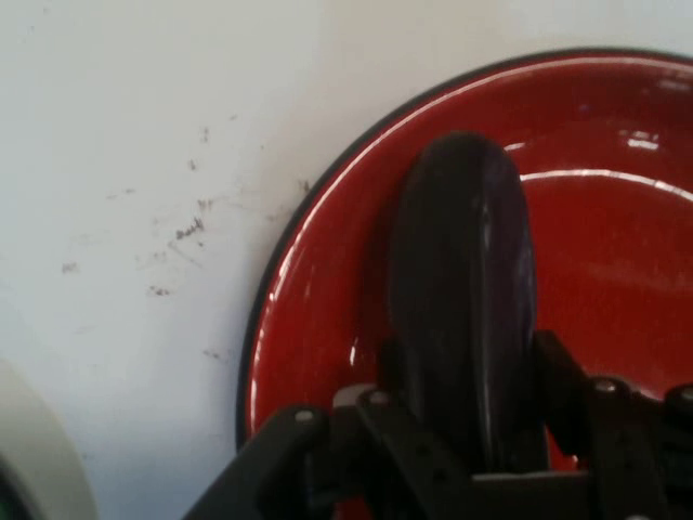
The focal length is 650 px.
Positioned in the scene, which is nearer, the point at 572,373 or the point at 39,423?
the point at 572,373

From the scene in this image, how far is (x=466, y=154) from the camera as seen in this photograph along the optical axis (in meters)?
0.193

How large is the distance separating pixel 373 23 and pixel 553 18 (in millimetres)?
75

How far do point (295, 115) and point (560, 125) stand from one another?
0.102 metres

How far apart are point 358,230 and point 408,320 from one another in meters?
0.059

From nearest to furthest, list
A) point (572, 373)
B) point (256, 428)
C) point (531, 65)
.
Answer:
point (572, 373)
point (256, 428)
point (531, 65)

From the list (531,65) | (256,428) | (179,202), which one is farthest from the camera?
(179,202)

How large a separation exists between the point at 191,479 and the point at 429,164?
0.136m

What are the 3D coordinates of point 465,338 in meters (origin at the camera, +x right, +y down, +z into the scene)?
(0.030, 0.020, 0.169)

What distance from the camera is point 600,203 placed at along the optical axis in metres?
0.247

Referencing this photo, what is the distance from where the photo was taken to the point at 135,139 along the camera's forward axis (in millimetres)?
265

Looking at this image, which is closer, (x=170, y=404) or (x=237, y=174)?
(x=170, y=404)

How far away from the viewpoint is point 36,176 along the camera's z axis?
262 mm

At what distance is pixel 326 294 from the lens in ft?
0.759

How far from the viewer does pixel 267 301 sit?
0.702 feet

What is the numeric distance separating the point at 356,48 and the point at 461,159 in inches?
4.07

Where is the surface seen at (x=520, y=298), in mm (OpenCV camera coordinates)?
(47, 11, 178)

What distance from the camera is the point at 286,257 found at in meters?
0.217

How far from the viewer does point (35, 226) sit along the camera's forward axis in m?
0.256

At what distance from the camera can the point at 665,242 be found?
244mm

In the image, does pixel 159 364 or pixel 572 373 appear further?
pixel 159 364

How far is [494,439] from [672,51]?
195 mm

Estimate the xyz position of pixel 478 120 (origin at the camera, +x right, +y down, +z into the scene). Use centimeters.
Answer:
(4.7, -5.0, 23.6)
